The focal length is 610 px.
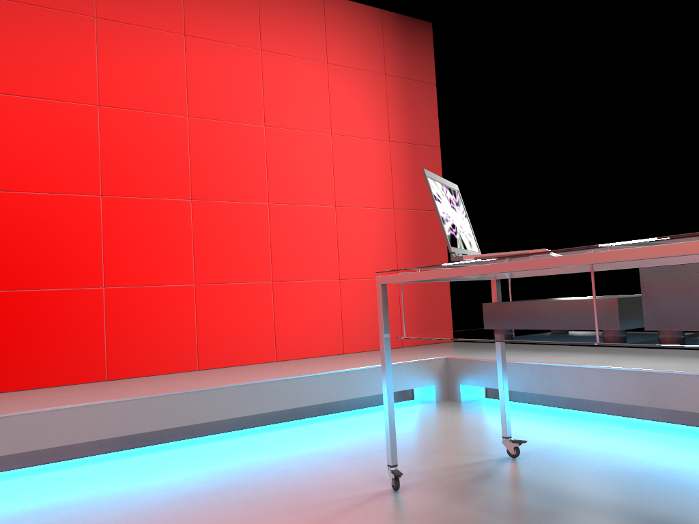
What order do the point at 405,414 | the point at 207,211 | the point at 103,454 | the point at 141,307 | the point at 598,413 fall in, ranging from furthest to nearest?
the point at 207,211, the point at 141,307, the point at 405,414, the point at 598,413, the point at 103,454

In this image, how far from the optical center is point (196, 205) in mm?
3581

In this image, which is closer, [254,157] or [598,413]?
[598,413]

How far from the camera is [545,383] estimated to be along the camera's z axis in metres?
2.91

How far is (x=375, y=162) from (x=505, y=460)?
8.60 ft

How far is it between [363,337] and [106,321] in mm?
1678

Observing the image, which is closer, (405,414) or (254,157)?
(405,414)

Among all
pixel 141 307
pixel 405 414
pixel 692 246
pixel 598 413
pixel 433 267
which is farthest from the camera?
pixel 141 307

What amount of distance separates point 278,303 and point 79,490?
1.86 meters

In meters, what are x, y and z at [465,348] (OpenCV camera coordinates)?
(0.76, 0.56, 3.93)

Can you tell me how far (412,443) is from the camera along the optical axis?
8.19ft

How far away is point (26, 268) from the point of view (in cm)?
307

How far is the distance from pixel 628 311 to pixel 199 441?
202 centimetres

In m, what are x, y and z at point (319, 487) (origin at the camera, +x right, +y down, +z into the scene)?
(-0.10, 0.74, 1.98)

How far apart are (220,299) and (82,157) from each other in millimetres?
1093

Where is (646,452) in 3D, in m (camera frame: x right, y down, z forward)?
(1.07, 0.68, 2.17)

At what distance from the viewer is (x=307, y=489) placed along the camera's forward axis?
6.44ft

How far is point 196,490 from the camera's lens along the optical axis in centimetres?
202

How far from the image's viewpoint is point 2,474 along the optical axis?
2.38 metres

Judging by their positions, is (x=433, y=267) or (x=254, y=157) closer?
(x=433, y=267)

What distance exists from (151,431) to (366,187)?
7.35 ft

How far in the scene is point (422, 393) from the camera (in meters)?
3.52

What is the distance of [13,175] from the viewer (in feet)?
10.1
